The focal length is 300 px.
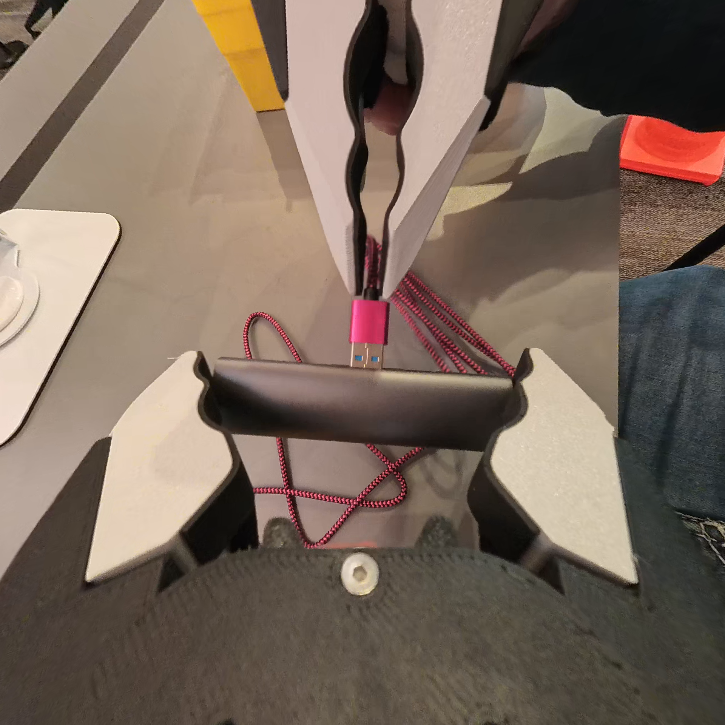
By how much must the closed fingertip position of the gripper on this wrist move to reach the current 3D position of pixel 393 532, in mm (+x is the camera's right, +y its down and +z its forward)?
(18, 109, 33)

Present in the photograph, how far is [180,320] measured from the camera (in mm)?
247

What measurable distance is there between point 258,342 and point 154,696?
208mm

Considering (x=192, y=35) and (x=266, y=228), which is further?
(x=192, y=35)

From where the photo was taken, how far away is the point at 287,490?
18.6cm

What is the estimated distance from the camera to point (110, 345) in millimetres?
249

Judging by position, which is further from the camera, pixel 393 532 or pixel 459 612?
pixel 393 532

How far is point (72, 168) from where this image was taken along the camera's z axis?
1.095 feet

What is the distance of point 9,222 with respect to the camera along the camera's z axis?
0.313m

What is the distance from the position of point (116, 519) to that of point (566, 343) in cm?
23.0

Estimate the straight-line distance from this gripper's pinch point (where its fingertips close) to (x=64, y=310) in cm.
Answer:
28.9

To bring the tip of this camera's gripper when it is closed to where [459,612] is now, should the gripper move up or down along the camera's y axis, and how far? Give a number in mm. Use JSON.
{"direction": "down", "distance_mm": 47}

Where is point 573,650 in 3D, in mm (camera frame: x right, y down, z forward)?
(29, 39, 41)

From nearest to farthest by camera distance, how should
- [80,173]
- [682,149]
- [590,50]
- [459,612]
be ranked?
[459,612], [590,50], [80,173], [682,149]

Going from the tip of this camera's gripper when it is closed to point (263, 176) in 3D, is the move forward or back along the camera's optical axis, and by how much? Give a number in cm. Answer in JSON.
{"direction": "forward", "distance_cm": 14.4}

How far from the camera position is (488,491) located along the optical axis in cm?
6.7

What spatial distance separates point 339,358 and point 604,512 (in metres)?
0.171

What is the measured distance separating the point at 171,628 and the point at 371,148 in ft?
1.092

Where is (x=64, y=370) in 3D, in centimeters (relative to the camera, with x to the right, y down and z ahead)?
(-24.3, 0.7, 24.8)

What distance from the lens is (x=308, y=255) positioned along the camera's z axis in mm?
250

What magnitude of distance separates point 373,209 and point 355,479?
21.2 cm

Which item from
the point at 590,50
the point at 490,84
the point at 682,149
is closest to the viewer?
the point at 490,84

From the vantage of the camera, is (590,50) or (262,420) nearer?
(262,420)

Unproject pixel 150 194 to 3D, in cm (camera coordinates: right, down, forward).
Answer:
(-21.0, -16.7, 30.2)

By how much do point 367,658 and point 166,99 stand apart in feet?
1.685

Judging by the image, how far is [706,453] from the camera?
190mm

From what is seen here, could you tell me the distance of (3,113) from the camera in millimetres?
394
